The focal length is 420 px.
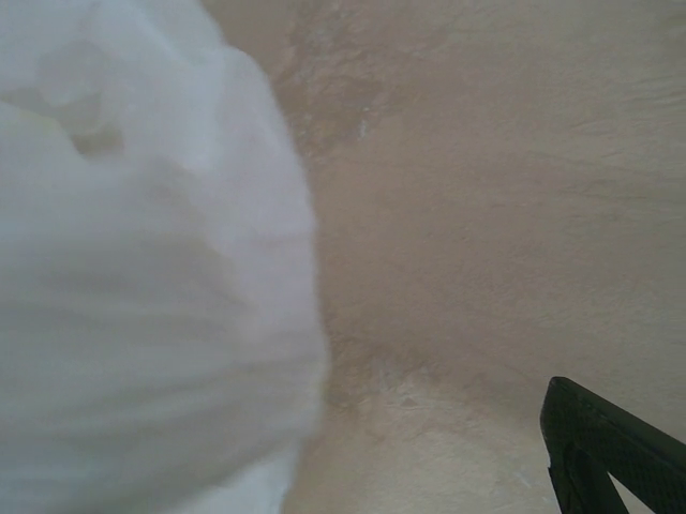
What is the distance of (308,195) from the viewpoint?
0.219 metres

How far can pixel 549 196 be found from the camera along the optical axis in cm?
16.3

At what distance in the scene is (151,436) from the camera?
7.93 inches

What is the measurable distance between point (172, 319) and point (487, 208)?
0.544 feet

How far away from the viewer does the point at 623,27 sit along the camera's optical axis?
16.8cm

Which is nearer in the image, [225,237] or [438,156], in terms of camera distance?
[438,156]

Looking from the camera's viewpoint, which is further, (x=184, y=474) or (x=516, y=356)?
(x=184, y=474)

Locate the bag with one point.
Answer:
[140, 269]

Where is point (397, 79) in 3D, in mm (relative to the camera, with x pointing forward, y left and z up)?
(213, -29, 89)

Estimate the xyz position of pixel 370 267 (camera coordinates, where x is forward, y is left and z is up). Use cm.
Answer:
(19.1, -1.3, -0.6)

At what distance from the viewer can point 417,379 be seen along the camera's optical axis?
0.168 metres

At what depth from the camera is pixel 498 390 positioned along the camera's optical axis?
153 millimetres

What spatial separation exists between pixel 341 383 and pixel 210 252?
0.100m

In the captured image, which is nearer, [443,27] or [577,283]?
[577,283]

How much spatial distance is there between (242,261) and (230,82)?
0.126m

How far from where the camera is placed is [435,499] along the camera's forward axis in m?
0.151

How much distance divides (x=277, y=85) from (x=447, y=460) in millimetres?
219

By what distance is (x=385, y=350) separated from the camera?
17.7cm
